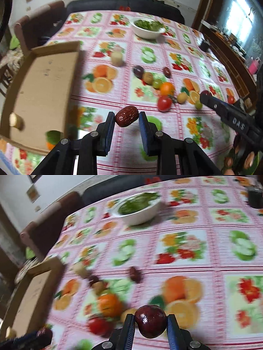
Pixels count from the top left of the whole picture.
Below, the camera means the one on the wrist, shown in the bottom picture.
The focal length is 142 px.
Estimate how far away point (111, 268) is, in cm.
28.6
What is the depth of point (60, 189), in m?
1.45
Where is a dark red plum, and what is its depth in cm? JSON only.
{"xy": [150, 321], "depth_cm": 11.4}
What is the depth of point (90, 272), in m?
0.30
